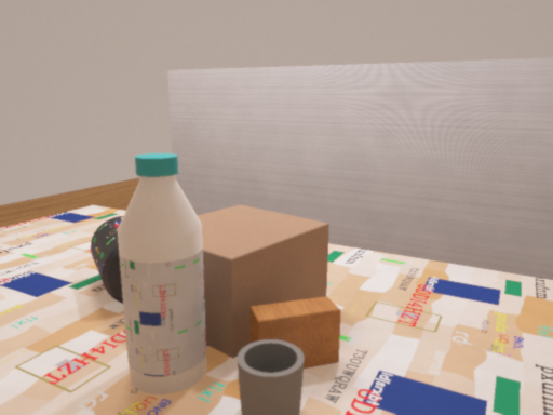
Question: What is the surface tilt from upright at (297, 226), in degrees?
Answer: 90

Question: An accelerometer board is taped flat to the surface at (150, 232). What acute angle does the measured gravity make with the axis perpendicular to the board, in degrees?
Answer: 64

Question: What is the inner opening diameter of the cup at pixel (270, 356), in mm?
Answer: 37

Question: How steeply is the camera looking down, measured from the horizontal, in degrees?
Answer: 14

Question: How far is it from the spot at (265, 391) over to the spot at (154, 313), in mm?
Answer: 95

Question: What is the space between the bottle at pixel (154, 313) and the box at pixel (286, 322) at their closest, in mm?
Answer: 37

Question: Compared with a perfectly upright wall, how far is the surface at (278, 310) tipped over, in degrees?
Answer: 90

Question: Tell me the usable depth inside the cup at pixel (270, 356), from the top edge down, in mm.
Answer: 39

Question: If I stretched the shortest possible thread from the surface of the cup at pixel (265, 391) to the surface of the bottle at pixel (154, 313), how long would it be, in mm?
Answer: 43

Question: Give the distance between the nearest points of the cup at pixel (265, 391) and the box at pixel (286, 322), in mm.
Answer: 17

